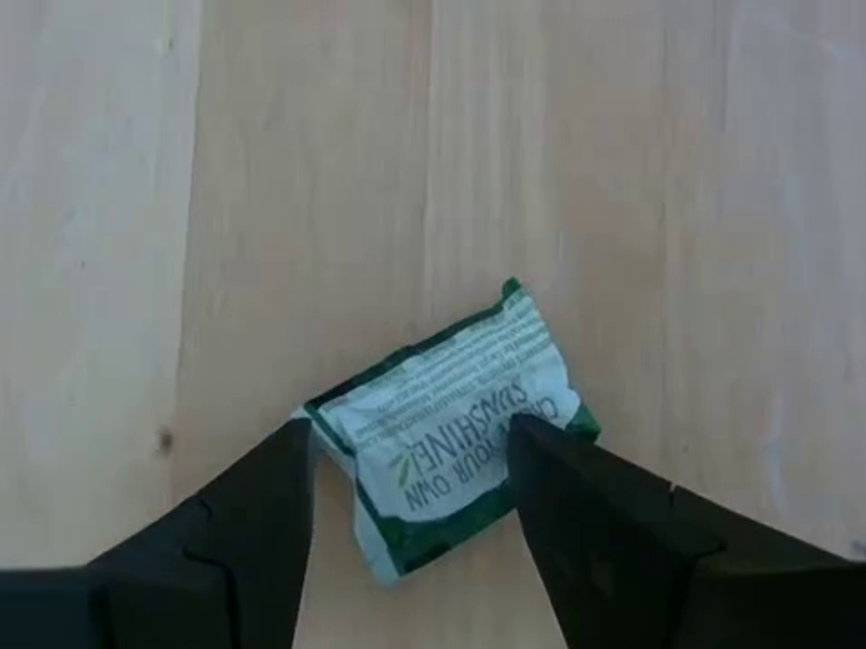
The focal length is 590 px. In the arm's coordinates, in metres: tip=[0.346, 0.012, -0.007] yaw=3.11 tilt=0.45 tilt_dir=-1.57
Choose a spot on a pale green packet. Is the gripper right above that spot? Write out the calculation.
Pale green packet: at (410, 423)
Going straight down, the gripper lands at: (407, 435)
Error right in the image ~ 0.000 m
Error up in the image ~ 0.003 m
Image right, in the arm's axes = (cos(yaw), sin(yaw)) = (cos(3.11), sin(3.11)) = (-1.000, 0.032)
Image up, in the arm's axes = (-sin(yaw), cos(yaw)) = (-0.032, -1.000)
Move = error right * image right + error up * image up = 0.000 * (-1.000, 0.032) + 0.003 * (-0.032, -1.000) = (0.000, -0.003) m
New position = tip + move = (0.346, 0.012) + (0.000, -0.003) = (0.346, 0.009) m
Distance to move = sqrt(0.000**2 + (-0.003)**2) = 0.003 m
Lined up (within 0.02 m)? 0.003 < 0.02, so yes
